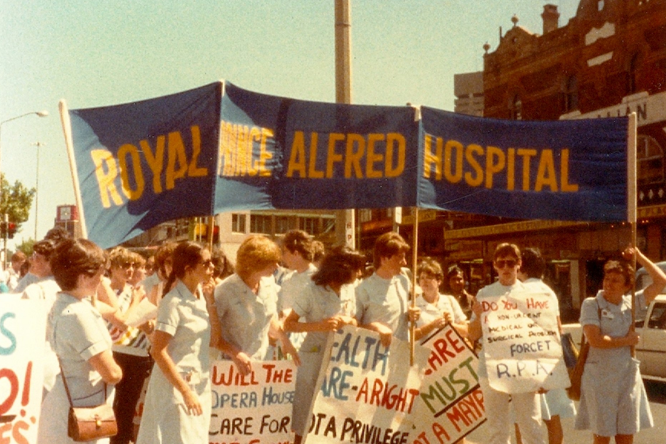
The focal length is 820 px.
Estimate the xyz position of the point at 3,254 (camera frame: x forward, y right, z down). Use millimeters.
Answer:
(16454, -6612, 643)

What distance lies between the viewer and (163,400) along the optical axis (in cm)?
479

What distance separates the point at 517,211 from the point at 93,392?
12.3 feet

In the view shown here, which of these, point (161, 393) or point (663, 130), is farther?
point (663, 130)

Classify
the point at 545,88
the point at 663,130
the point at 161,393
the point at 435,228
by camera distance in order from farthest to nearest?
the point at 435,228
the point at 545,88
the point at 663,130
the point at 161,393

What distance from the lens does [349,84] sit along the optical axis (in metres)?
7.94

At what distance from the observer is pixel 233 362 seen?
226 inches

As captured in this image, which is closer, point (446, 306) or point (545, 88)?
point (446, 306)

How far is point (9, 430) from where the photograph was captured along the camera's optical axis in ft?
13.8

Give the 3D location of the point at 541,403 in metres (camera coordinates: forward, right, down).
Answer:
(6.97, 1.77, 1.54)

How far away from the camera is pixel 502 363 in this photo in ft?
20.7

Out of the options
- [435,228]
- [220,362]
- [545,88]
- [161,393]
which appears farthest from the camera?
[435,228]

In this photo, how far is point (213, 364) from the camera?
19.3 feet

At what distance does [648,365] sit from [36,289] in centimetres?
941

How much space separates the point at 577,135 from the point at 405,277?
6.05 feet

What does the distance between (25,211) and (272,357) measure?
1322 centimetres

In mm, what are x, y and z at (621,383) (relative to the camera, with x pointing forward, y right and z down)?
(6368, 2234, 1253)

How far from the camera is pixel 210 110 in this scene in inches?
232

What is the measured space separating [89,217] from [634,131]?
172 inches

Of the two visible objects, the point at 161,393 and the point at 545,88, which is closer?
the point at 161,393

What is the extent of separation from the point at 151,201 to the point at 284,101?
4.24 feet

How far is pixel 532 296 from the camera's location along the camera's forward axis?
258 inches

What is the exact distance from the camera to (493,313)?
6483mm
